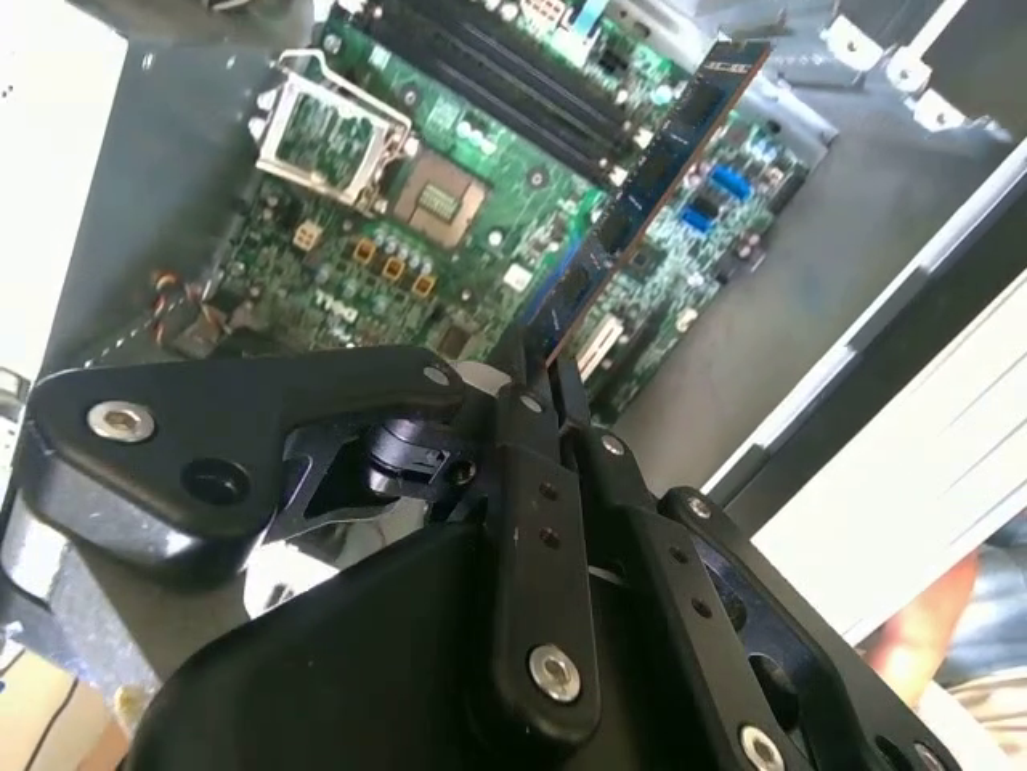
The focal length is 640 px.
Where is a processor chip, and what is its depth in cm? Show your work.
Pixel: (440, 199)
Edge pixels: (406, 180), (472, 219)
Apparent size = √((472 − 406)² + (219 − 180)²) = 77 px
Actual size ≈ 4.0 cm
Distance from the camera = focal length × actual size / apparent size = 640 × 4.0 / 77 = 33.2 cm
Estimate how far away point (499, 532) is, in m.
0.08
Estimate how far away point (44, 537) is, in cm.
6.7
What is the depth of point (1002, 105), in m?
0.19
